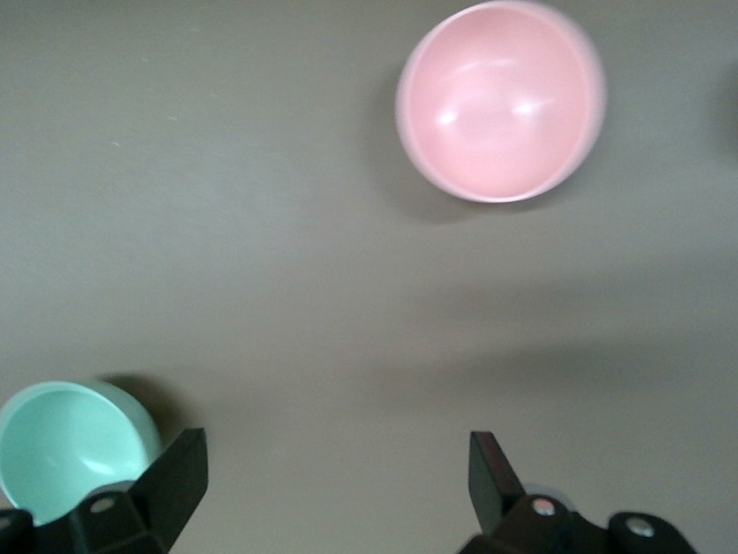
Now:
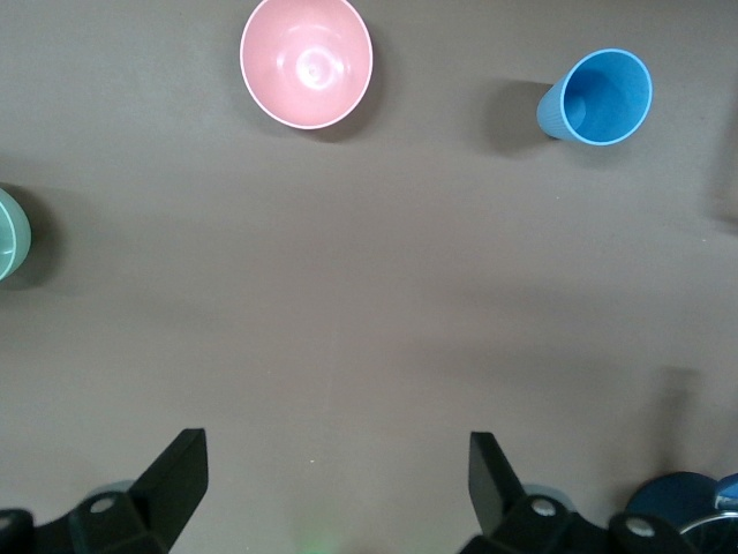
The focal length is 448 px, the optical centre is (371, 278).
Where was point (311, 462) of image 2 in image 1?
out of view
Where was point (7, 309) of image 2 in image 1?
hidden
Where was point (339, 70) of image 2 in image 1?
[525, 113]
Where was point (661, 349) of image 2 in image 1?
out of view
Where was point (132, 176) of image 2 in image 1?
[268, 324]
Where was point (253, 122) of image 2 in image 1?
[415, 213]
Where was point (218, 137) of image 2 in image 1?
[372, 245]
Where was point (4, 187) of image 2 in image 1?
[113, 381]
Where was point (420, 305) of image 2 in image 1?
[708, 402]
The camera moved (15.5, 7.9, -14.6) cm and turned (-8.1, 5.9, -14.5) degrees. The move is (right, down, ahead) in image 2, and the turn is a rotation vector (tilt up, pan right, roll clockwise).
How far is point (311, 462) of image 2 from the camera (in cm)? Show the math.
In image 1: out of view, so can't triangulate
Estimated depth ~ 61.9 cm
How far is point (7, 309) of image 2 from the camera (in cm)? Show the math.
In image 1: hidden, so can't triangulate
Estimated depth ~ 57.6 cm
